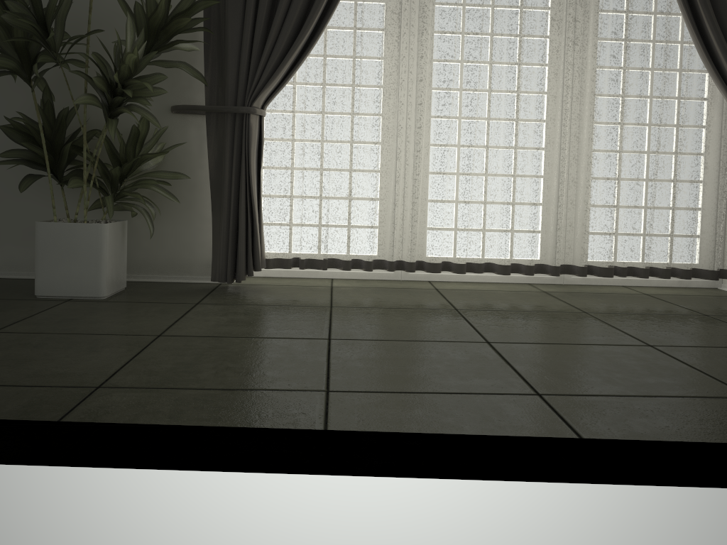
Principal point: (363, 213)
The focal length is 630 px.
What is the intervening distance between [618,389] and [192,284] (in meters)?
2.33

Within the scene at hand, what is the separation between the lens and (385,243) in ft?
11.6

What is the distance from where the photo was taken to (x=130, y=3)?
3426 millimetres

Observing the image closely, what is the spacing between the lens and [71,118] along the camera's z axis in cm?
320

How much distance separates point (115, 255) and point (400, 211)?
1.50m

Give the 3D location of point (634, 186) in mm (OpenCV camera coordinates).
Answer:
(1518, -151, 3513)

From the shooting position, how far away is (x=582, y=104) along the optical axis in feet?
11.6

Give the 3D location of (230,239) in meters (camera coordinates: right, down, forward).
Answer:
(-0.68, 0.13, 3.22)

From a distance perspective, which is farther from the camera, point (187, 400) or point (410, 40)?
point (410, 40)

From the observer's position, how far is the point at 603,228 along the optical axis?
3502 mm

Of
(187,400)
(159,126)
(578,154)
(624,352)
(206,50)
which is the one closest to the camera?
(187,400)

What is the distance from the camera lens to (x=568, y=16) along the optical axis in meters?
3.44

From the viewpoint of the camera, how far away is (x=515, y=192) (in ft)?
11.3

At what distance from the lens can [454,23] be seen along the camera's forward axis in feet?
11.2

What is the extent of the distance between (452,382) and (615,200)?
2085mm

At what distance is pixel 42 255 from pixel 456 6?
2443mm

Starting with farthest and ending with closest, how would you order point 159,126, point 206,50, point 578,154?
point 578,154
point 206,50
point 159,126

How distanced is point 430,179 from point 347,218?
51 cm

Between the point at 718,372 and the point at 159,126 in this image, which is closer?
the point at 718,372

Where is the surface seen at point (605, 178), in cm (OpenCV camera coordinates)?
(135, -19, 349)

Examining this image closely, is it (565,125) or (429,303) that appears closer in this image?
(429,303)

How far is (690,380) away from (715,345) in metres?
0.57

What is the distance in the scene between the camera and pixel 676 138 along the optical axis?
11.4 ft
